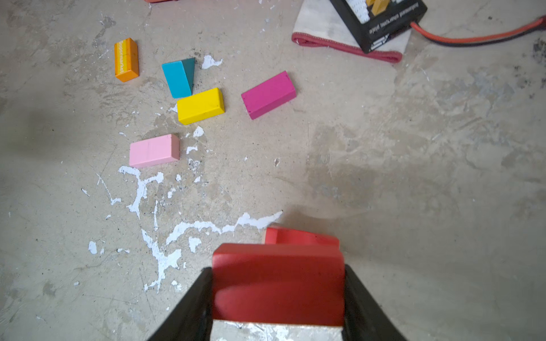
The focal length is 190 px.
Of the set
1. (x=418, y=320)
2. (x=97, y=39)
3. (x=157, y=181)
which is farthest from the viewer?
(x=97, y=39)

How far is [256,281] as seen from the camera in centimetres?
7.9

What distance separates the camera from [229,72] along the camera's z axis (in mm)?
262

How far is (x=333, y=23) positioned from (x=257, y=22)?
10.5 cm

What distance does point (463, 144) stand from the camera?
0.191 m

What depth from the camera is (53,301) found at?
0.240 metres

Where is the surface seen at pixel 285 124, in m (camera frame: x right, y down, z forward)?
(0.016, -0.051, 0.231)

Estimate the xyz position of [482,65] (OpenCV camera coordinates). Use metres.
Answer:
(0.221, -0.102, 0.203)

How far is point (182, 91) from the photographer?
262 mm

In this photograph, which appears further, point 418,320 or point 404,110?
point 404,110

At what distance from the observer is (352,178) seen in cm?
20.4

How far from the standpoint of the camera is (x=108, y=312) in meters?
0.224

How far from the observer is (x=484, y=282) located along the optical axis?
0.166 m

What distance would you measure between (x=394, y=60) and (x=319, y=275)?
24.1cm

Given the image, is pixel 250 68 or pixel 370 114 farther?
pixel 250 68

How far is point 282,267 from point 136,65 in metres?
0.350

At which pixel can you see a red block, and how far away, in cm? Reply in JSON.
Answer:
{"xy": [278, 291], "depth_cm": 7.8}

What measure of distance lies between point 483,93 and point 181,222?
0.353 metres
